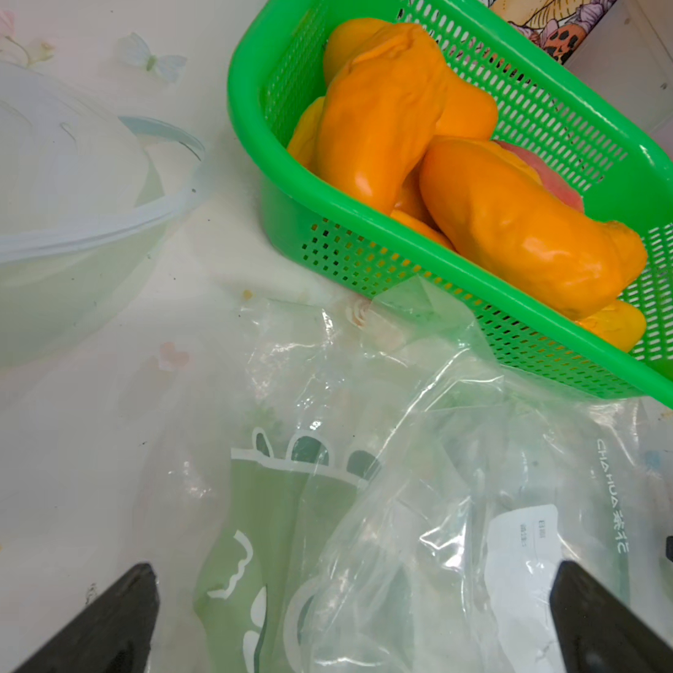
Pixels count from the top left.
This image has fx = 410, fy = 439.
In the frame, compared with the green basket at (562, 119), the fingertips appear lower.
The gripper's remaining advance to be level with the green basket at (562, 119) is 36.3cm.
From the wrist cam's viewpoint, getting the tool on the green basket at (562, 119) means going up.
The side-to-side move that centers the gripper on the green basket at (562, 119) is 18.5cm to the right.
